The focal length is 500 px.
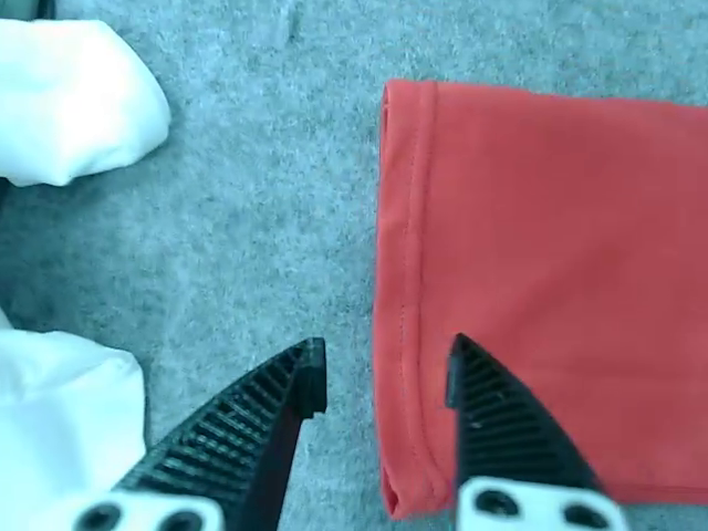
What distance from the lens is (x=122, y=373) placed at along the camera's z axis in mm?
170

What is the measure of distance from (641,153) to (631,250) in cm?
3.5

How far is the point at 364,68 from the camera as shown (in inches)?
7.51

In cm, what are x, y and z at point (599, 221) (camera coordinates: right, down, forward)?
(8.8, -1.3, 17.2)

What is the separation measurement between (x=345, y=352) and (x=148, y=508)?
112 mm

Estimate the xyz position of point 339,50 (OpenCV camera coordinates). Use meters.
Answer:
(-0.001, -0.080, 0.191)

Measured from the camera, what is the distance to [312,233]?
0.18 metres

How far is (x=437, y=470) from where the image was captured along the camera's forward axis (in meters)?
0.16

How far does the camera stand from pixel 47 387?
0.466 ft

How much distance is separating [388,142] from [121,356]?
4.59 inches

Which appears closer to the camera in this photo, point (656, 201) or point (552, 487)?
point (552, 487)

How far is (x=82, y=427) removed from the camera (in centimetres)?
17.6

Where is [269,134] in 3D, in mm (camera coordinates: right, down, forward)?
(-27, -47, 187)

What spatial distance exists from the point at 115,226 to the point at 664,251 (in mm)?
192

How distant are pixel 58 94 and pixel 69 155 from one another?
0.066 feet

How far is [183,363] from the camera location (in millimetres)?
180

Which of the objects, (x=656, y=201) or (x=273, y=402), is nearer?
(x=273, y=402)

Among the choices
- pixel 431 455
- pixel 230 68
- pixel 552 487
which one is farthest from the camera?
pixel 230 68

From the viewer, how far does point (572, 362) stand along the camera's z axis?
0.547ft

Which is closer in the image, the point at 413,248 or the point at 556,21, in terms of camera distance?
the point at 413,248

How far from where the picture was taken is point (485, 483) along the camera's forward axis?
7.8cm

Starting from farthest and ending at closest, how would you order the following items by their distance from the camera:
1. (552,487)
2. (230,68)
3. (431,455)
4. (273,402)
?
1. (230,68)
2. (431,455)
3. (273,402)
4. (552,487)
